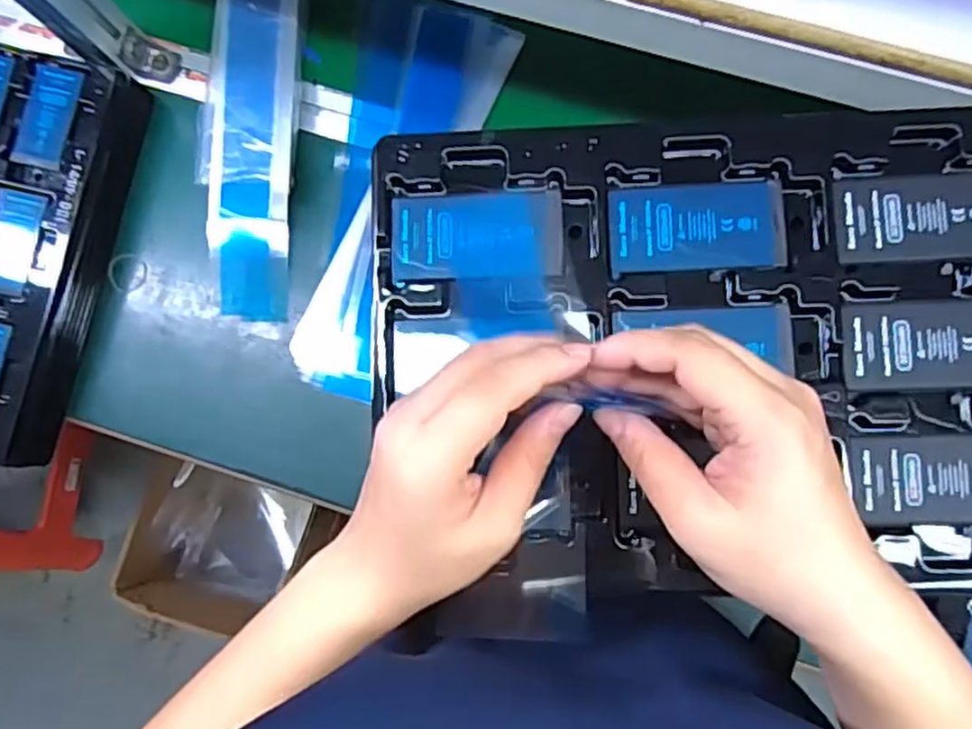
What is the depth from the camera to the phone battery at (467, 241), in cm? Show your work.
Edge pixels: (391, 240), (563, 234)
Actual size across the view ≈ 8.6 cm
Size in the image = √((563 − 391)² + (240 − 234)²) = 172 px
Focal length ≈ 710 px
Depth = focal length × actual size ÷ size in the image = 710 × 8.6 ÷ 172 = 35.5 cm
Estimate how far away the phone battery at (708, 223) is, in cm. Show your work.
Edge pixels: (608, 232), (783, 223)
Actual size across the view ≈ 8.6 cm
Size in the image = √((783 − 608)² + (232 − 223)²) = 175 px
Depth = focal length × actual size ÷ size in the image = 710 × 8.6 ÷ 175 = 34.9 cm
